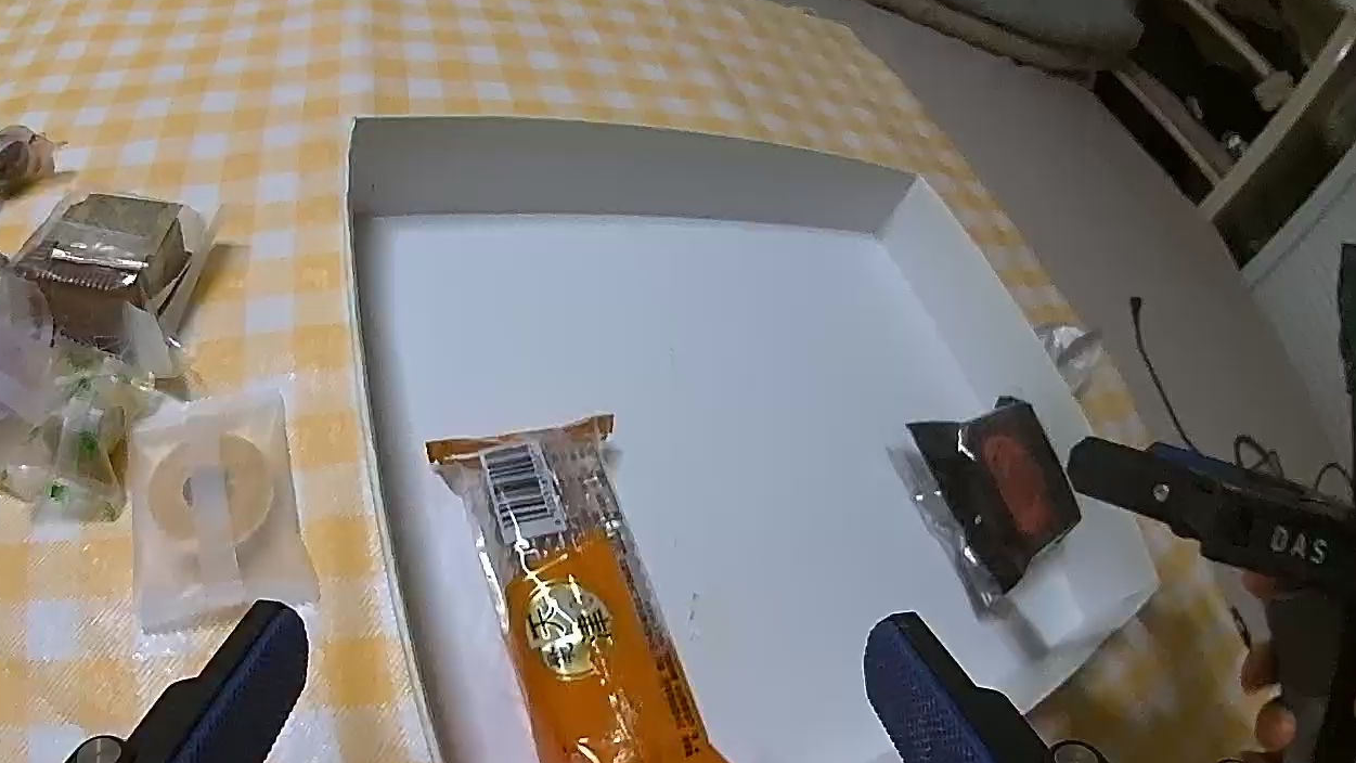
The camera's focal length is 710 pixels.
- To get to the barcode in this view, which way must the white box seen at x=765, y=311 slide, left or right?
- Left.
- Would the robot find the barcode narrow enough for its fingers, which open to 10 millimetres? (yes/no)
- No.
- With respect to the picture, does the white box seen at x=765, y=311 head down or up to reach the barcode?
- Down.
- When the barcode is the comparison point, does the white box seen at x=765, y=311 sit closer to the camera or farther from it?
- Farther.
